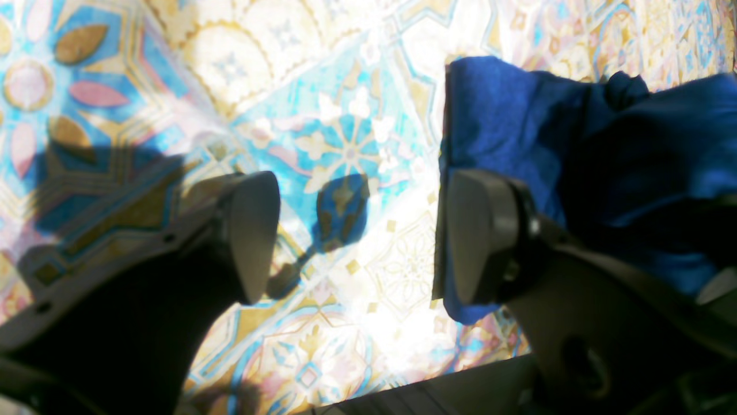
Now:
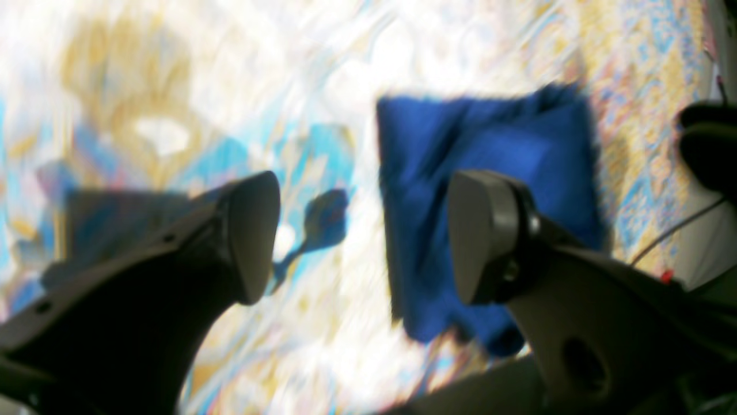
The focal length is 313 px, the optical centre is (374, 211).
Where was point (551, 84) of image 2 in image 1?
[616, 76]
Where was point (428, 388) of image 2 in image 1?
[457, 368]
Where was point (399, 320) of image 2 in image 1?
[440, 299]
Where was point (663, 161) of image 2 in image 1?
hidden
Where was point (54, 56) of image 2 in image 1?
out of view
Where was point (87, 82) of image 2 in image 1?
out of view
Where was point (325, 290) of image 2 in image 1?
[375, 256]
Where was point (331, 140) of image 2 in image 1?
[401, 99]
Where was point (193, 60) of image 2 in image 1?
out of view
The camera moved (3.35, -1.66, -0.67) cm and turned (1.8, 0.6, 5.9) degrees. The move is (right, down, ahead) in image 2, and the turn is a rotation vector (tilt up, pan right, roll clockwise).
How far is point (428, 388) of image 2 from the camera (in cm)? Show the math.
In image 1: (457, 368)
Lens distortion: small
Without the rotation = (457, 368) rotated by (-1.8, -0.6, -5.9) degrees = (471, 371)
Shift in x = 471 - 428 = 43 px
Pixels from centre = 471 - 374 = 97 px
Depth = (focal length * move right - pixels from centre * move ahead) / shift = (313 * 3.35 - 97 * (-0.67)) / 43 = (1048.55 - (-64.99)) / 43 = 1113.54 / 43 = 25.9 cm
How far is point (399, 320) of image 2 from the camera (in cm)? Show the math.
In image 1: (440, 299)
Lens distortion: small
Without the rotation = (440, 299) rotated by (-1.8, -0.6, -5.9) degrees = (446, 302)
Shift in x = 446 - 399 = 47 px
Pixels from centre = 446 - 374 = 72 px
Depth = (focal length * move right - pixels from centre * move ahead) / shift = (313 * 3.35 - 72 * (-0.67)) / 47 = (1048.55 - (-48.24)) / 47 = 1096.79 / 47 = 23.3 cm
